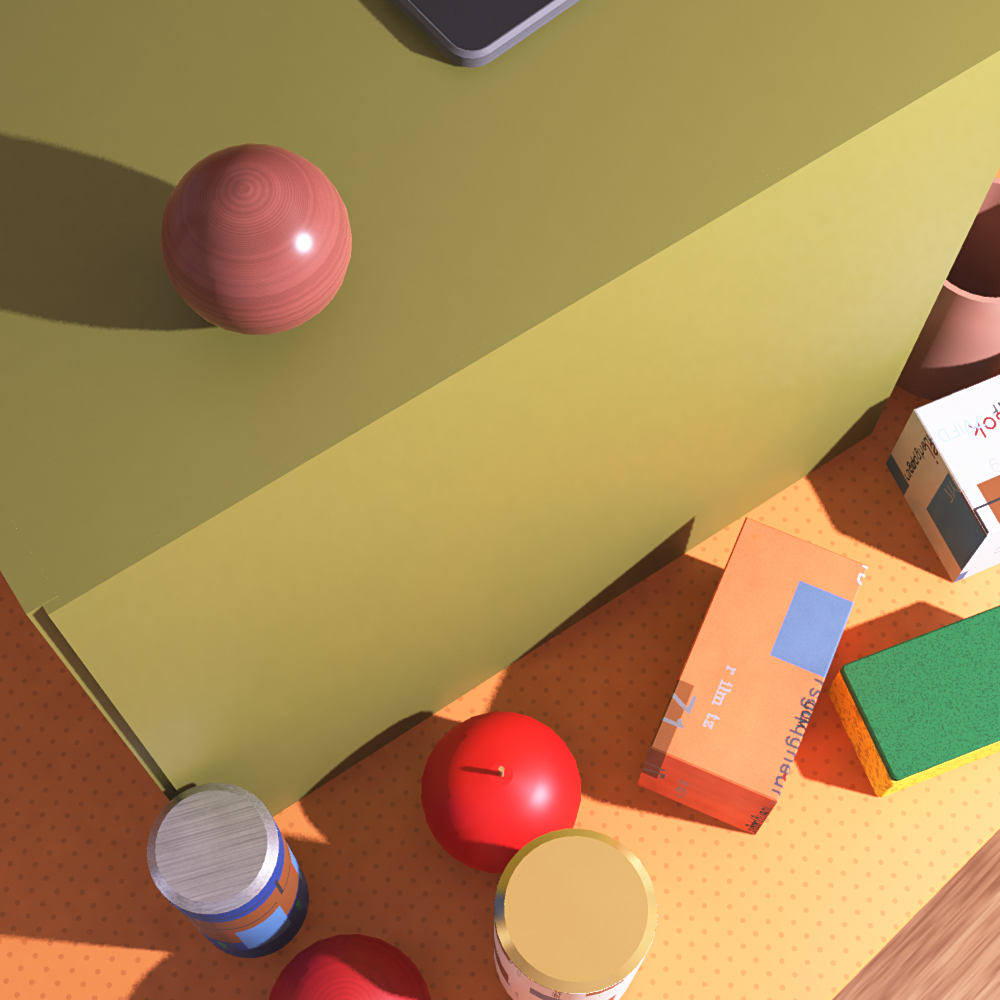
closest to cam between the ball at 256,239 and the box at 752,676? The ball.
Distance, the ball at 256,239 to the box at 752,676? 38.0 cm.
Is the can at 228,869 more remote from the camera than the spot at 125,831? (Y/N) N.
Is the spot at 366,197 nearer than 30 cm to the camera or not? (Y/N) N.
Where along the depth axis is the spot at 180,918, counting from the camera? 82.6 cm.
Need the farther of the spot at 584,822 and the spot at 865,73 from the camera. The spot at 584,822.
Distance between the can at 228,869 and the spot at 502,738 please 14.8 cm.
